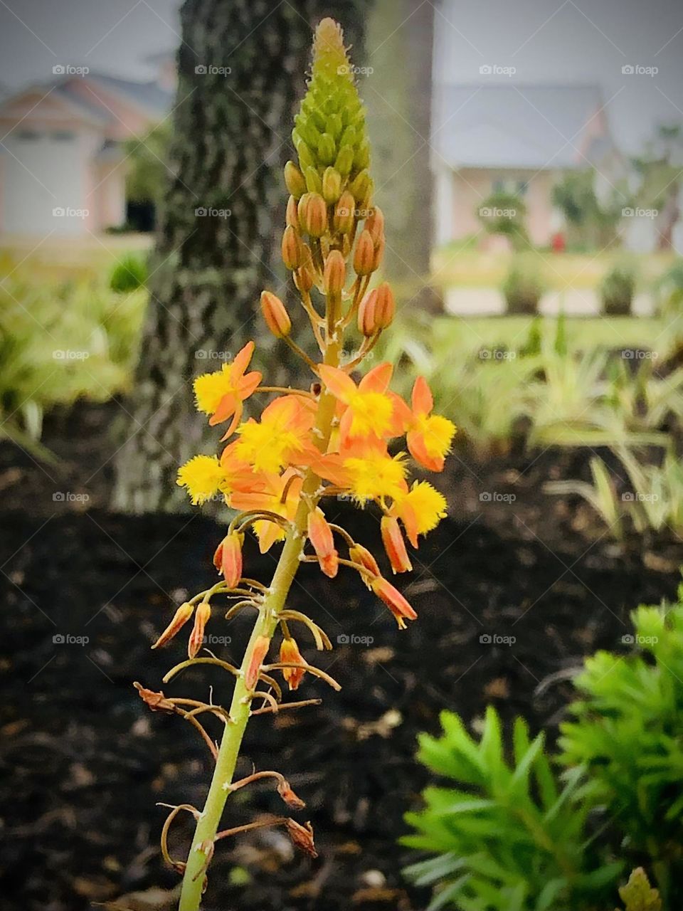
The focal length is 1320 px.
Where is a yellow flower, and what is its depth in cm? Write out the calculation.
Pixel: (376, 475)
Endpoints: (346, 475), (404, 475)
Size in pixels = 404 - 346 = 58 px
Real size ≈ 1.2 cm
Distance = focal length * real size / size in pixels = 1320 * 1.2 / 58 = 27.3 cm
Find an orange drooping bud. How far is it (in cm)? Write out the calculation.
Pixel: (324, 542)
Endpoints: (313, 509), (334, 578)
Size in pixels = sqrt((334 - 313)^2 + (578 - 509)^2) = 72 px
Real size ≈ 1.4 cm
Distance = focal length * real size / size in pixels = 1320 * 1.4 / 72 = 25.7 cm
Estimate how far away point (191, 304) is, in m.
0.400
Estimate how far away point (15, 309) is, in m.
0.401
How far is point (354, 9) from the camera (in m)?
0.377
